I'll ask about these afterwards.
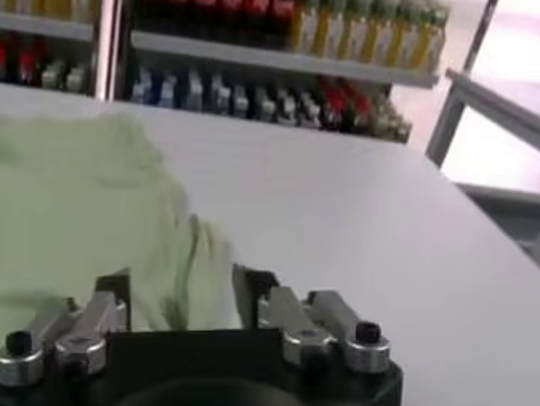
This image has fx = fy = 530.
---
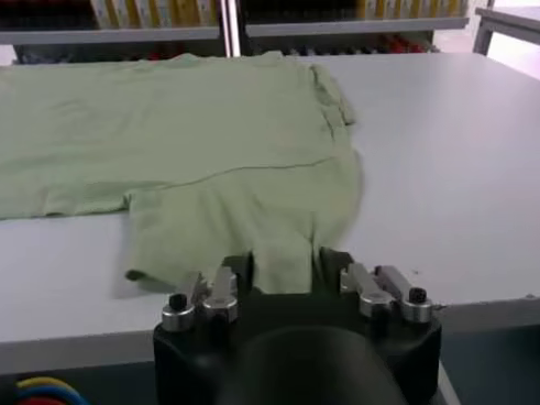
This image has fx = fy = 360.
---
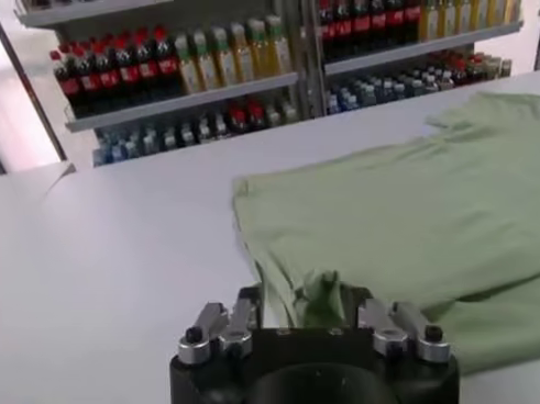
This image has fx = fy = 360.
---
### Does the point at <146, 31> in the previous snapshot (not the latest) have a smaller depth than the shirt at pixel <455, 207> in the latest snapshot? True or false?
False

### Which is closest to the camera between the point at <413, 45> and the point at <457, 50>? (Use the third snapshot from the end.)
point at <413, 45>

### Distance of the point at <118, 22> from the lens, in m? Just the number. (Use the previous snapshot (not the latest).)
1.55

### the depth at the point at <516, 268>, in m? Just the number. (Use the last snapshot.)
0.29

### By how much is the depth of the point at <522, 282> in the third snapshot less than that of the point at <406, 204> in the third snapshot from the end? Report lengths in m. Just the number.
0.29

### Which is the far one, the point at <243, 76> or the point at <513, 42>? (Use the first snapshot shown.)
point at <513, 42>

